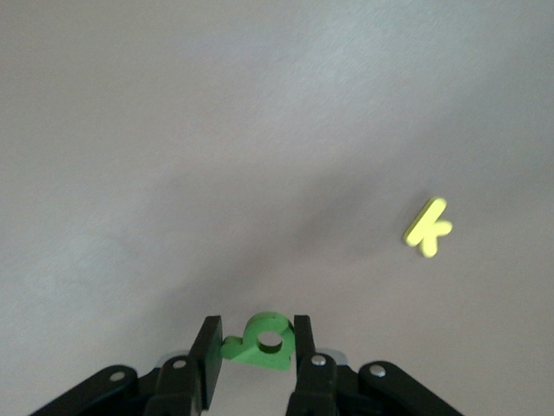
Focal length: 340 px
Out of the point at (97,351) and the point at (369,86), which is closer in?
the point at (369,86)

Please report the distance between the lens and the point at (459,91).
approximately 7.9 inches

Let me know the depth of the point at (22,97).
approximately 8.1 inches

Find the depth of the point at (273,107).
approximately 8.1 inches

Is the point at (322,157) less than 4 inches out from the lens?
no

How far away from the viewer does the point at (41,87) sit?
approximately 8.1 inches

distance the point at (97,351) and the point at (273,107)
approximately 8.3 inches

